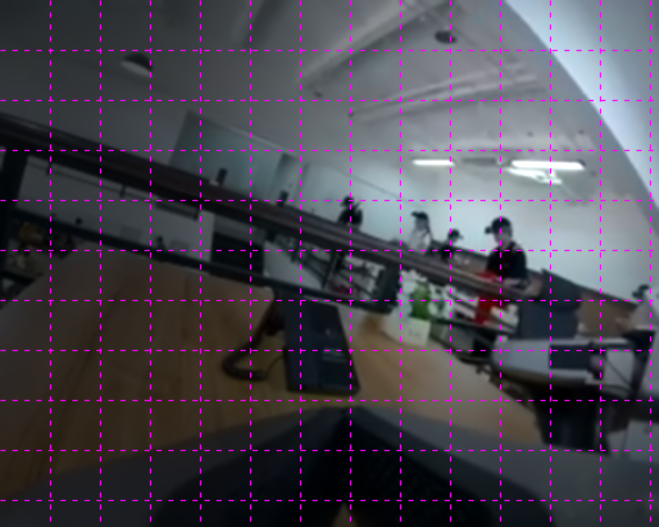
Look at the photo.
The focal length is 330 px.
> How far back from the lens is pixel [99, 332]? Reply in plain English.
Looking through the camera, pixel [99, 332] is about 0.43 meters away.
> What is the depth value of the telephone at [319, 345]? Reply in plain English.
The range from the camera to the telephone at [319, 345] is 0.54 meters.
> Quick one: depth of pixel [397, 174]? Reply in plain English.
The range from the camera to pixel [397, 174] is 6.22 meters.
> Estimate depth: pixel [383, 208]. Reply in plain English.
In camera coordinates, pixel [383, 208] has a depth of 6.02 meters.
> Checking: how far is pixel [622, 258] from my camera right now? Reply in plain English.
Relative to the camera, pixel [622, 258] sits at a depth of 3.91 meters.
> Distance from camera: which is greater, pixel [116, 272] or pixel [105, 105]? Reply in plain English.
Between pixel [116, 272] and pixel [105, 105], the one lying at greater depth is pixel [105, 105].
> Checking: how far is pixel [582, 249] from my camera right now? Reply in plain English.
Pixel [582, 249] lies at roughly 4.41 meters from the camera.
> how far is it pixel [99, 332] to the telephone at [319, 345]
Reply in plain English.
Pixel [99, 332] and the telephone at [319, 345] sit about 0.34 meters from each other.
